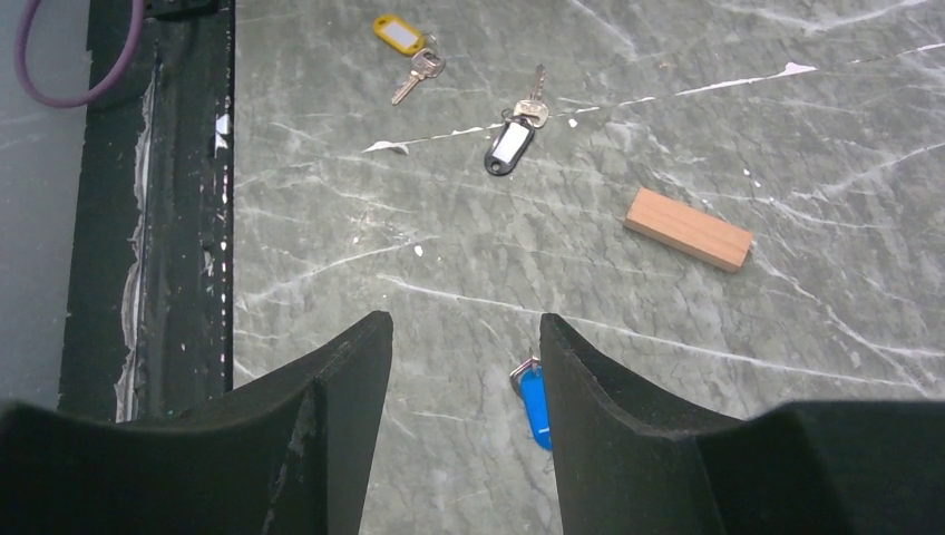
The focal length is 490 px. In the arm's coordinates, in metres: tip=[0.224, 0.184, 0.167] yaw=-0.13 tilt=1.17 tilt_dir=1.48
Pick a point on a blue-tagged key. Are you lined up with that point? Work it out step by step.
Blue-tagged key: pixel (526, 378)
Where the gripper would land if lowered vertically: (496, 370)
Offset right in the picture ≈ 0.019 m
Offset up in the picture ≈ -0.006 m
Picture right, in the arm's axes = (cos(yaw), sin(yaw)) = (cos(-0.13), sin(-0.13)) = (0.992, -0.130)
Picture up, in the arm's axes = (-sin(yaw), cos(yaw)) = (0.130, 0.992)
Move = offset right × picture right + offset up × picture up = 0.019 × (0.992, -0.130) + (-0.006) × (0.130, 0.992) = (0.018, -0.008) m
New position = tip + move = (0.224, 0.184) + (0.018, -0.008) = (0.242, 0.176) m
Distance to move = √(0.018² + (-0.008)²) = 0.01970 m
Lined up (within 0.02 m)? 0.01970 < 0.02, so yes
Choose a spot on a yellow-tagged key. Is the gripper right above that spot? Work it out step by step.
Yellow-tagged key: pixel (401, 36)
Where the gripper would land if lowered vertically: (496, 370)
Offset right in the picture ≈ -0.073 m
Offset up in the picture ≈ 0.257 m
Picture right, in the arm's axes = (cos(yaw), sin(yaw)) = (cos(-0.13), sin(-0.13)) = (0.992, -0.130)
Picture up, in the arm's axes = (-sin(yaw), cos(yaw)) = (0.130, 0.992)
Move = offset right × picture right + offset up × picture up = -0.073 × (0.992, -0.130) + 0.257 × (0.130, 0.992) = (-0.039, 0.264) m
New position = tip + move = (0.224, 0.184) + (-0.039, 0.264) = (0.185, 0.448) m
Distance to move = √((-0.039)² + 0.264²) = 0.267 m
Lined up (within 0.02 m)? 0.267 ≥ 0.02, so no
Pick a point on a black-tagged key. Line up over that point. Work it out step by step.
Black-tagged key: pixel (516, 134)
Where the gripper would land if lowered vertically: (496, 370)
Offset right in the picture ≈ 0.016 m
Offset up in the picture ≈ 0.164 m
Picture right, in the arm's axes = (cos(yaw), sin(yaw)) = (cos(-0.13), sin(-0.13)) = (0.992, -0.130)
Picture up, in the arm's axes = (-sin(yaw), cos(yaw)) = (0.130, 0.992)
Move = offset right × picture right + offset up × picture up = 0.016 × (0.992, -0.130) + 0.164 × (0.130, 0.992) = (0.037, 0.161) m
New position = tip + move = (0.224, 0.184) + (0.037, 0.161) = (0.261, 0.345) m
Distance to move = √(0.037² + 0.161²) = 0.165 m
Lined up before the move (within 0.02 m)? 0.165 ≥ 0.02, so no
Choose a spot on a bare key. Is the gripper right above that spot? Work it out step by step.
Bare key: pixel (428, 64)
Where the gripper would land if lowered vertically: (496, 370)
Offset right in the picture ≈ -0.051 m
Offset up in the picture ≈ 0.231 m
Picture right, in the arm's axes = (cos(yaw), sin(yaw)) = (cos(-0.13), sin(-0.13)) = (0.992, -0.130)
Picture up, in the arm's axes = (-sin(yaw), cos(yaw)) = (0.130, 0.992)
Move = offset right × picture right + offset up × picture up = -0.051 × (0.992, -0.130) + 0.231 × (0.130, 0.992) = (-0.021, 0.236) m
New position = tip + move = (0.224, 0.184) + (-0.021, 0.236) = (0.203, 0.420) m
Distance to move = √((-0.021)² + 0.236²) = 0.237 m
Lined up (within 0.02 m)? 0.237 ≥ 0.02, so no
